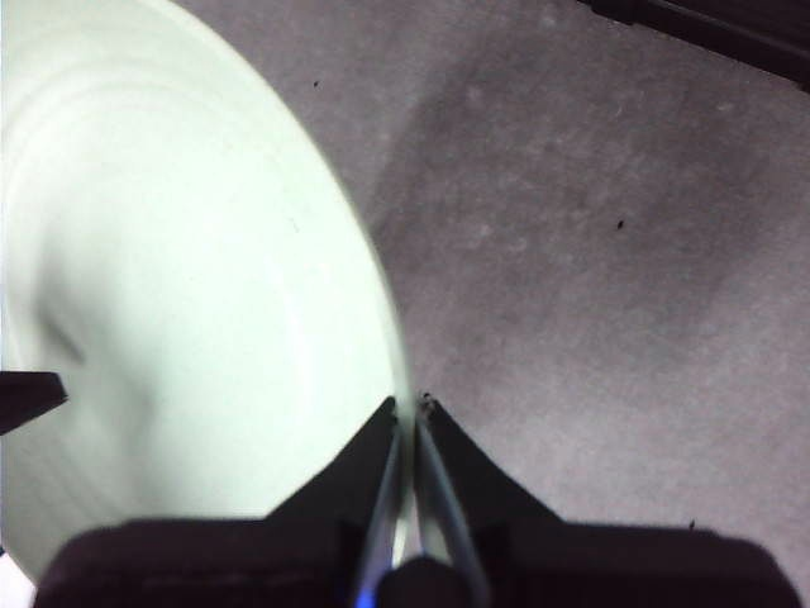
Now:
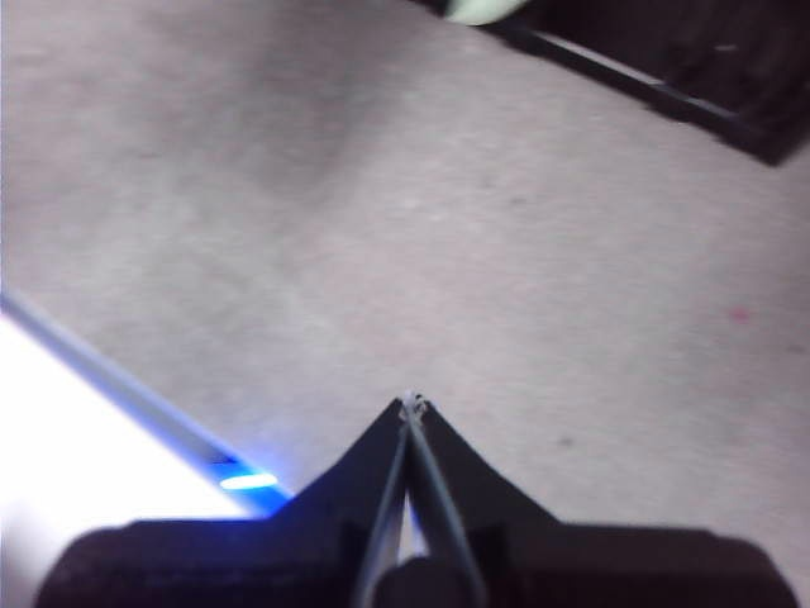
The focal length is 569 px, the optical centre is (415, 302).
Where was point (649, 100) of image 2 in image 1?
[804, 80]
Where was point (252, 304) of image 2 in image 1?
hidden
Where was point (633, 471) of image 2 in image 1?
hidden
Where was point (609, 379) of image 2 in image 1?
[742, 452]
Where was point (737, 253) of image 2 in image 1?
out of view
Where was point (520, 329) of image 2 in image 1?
[625, 387]
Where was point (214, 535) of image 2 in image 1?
on the gripper
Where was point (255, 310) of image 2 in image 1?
hidden
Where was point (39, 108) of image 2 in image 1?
hidden
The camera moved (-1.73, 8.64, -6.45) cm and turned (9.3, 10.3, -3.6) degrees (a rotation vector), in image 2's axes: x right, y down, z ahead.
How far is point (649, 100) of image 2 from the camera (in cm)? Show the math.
Same point in image 1: (804, 80)
Lens distortion: small
Corrected for the turn = (804, 80) rotated by (-9.3, -10.3, 3.6) degrees = (665, 215)
Disparity in y = 215 - 100 = 115 px
Pixels from centre = 215 - 302 = -87 px
Depth = (focal length * move down - pixels from centre * move ahead) / disparity = (569 * 8.64 - (-87) * (-6.45)) / 115 = (4916.16 - 561.15) / 115 = 4355.01 / 115 = 37.9 cm
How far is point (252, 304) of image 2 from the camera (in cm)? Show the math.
Same point in image 1: hidden, so can't triangulate
Depth ≈ 42.5 cm
